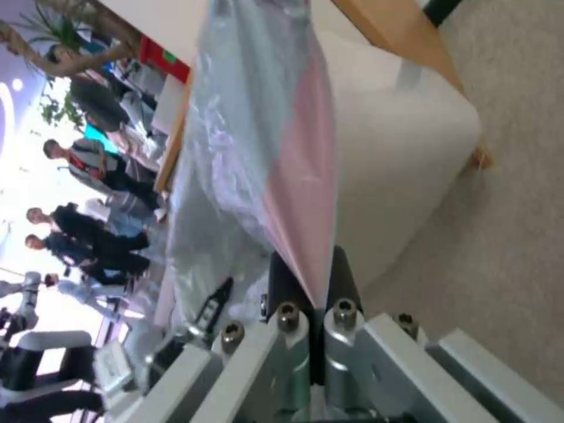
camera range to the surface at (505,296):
409 mm
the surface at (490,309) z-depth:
421 mm
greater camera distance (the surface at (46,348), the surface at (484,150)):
the surface at (46,348)
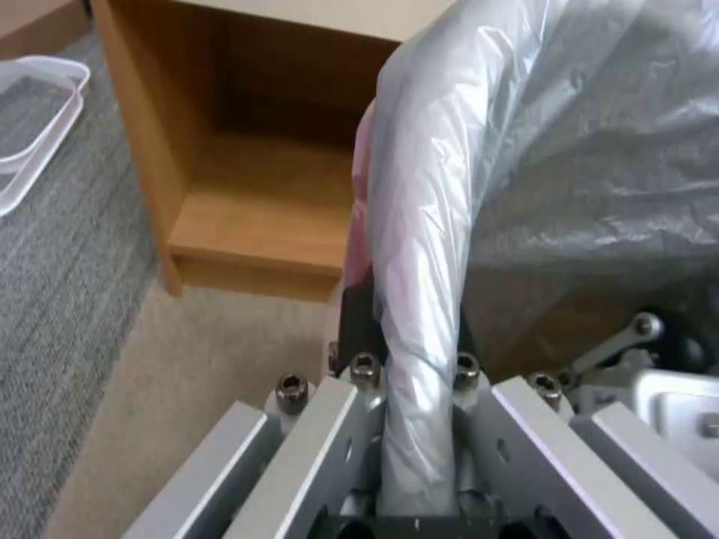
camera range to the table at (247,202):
483 mm
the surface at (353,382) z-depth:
103 mm
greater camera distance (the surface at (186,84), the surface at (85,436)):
the surface at (186,84)
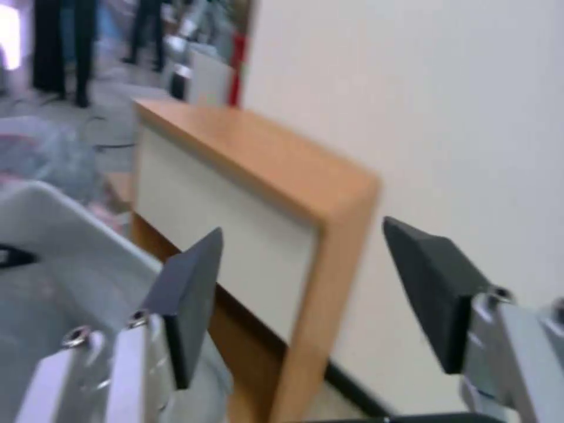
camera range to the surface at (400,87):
593 mm
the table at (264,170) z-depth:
432 mm
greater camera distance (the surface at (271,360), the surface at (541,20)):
the surface at (271,360)
